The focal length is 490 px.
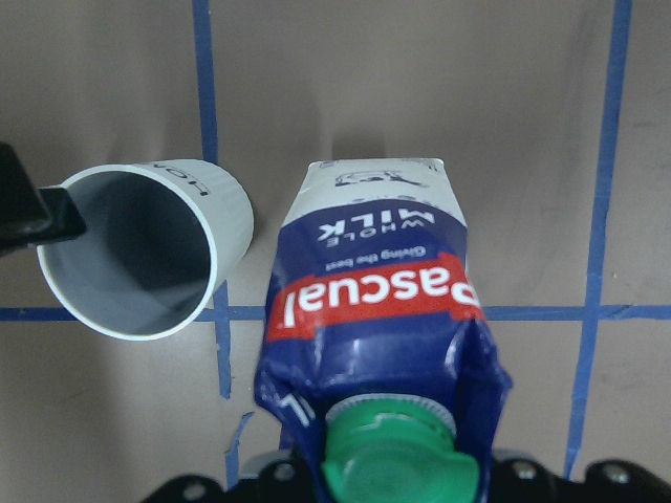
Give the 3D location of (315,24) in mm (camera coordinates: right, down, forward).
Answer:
(-13, -132, 283)

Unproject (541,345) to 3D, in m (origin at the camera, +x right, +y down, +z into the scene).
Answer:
(0.136, 0.063, 0.326)

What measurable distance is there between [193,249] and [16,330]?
142 mm

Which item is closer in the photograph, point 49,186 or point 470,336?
point 470,336

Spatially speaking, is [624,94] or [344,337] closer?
[344,337]

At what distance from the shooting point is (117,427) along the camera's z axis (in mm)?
353

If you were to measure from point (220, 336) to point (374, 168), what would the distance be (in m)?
0.172

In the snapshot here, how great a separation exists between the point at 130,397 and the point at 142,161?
16.7 cm

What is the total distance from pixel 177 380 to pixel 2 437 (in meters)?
0.146

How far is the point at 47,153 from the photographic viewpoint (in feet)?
1.005

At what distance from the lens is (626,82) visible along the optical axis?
0.284 metres

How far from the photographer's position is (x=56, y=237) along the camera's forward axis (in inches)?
8.08

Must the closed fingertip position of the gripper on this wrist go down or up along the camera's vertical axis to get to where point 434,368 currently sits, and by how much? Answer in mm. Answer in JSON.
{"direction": "up", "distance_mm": 27}

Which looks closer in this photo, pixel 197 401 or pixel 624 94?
pixel 624 94

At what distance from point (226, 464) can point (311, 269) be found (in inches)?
10.50

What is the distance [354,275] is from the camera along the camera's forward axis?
0.143 metres

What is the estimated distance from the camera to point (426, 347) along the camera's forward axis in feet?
0.415

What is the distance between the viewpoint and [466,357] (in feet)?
0.419

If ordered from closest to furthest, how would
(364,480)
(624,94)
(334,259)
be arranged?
(364,480), (334,259), (624,94)

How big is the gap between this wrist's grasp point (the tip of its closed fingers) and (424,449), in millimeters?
48

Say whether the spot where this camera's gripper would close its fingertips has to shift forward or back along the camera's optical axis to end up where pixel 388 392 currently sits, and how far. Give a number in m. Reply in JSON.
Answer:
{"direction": "back", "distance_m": 0.035}

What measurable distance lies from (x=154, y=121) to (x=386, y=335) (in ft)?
0.773

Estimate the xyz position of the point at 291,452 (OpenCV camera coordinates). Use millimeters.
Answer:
(-12, 52, 126)

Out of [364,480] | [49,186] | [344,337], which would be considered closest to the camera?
[364,480]

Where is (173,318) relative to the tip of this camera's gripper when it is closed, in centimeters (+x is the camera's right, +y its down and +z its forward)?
(-9.4, -2.4, 8.5)

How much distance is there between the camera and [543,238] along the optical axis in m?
0.308

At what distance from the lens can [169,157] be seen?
0.305 m
